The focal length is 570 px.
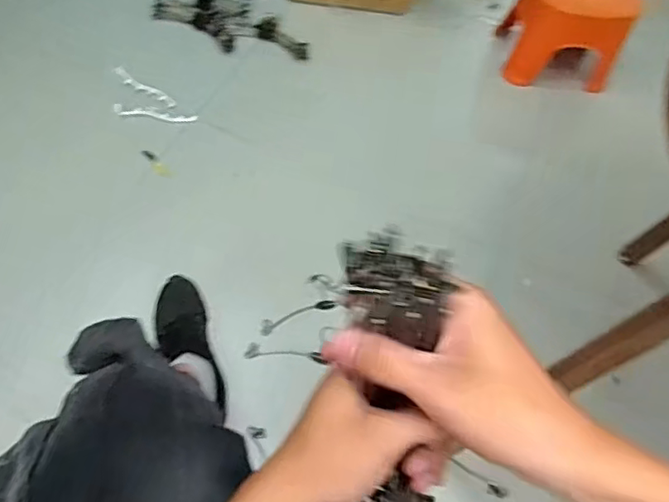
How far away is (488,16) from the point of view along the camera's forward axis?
1730 mm

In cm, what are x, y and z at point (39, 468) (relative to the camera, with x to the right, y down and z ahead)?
(-19.2, 14.1, 36.0)

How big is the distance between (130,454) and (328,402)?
0.430 feet

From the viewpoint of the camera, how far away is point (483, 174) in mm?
1676

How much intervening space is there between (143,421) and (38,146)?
144.9 cm

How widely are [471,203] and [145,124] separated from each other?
92.5 centimetres

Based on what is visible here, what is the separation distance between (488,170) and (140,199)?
3.141 feet

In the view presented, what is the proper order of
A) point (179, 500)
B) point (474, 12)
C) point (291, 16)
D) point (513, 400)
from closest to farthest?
point (513, 400)
point (179, 500)
point (291, 16)
point (474, 12)

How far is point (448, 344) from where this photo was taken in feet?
1.098

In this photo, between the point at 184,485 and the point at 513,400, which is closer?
the point at 513,400

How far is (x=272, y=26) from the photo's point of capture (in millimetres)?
1540

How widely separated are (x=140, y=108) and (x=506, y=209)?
103.3 cm

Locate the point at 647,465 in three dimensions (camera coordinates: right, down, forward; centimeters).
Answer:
(14.3, 9.9, 31.4)

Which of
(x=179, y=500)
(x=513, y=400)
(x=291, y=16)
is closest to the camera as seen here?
(x=513, y=400)

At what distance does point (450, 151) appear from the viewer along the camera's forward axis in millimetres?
1684

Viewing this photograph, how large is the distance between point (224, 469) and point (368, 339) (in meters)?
0.145

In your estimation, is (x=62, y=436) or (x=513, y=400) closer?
(x=513, y=400)

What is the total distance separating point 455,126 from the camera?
1.685m

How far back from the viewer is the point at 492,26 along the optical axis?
5.636 feet

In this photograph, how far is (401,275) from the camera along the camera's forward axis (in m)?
0.320

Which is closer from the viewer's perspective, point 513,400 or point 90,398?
point 513,400

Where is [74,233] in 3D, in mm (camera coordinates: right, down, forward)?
(-606, -41, 1256)

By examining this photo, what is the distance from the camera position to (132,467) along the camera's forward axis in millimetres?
359
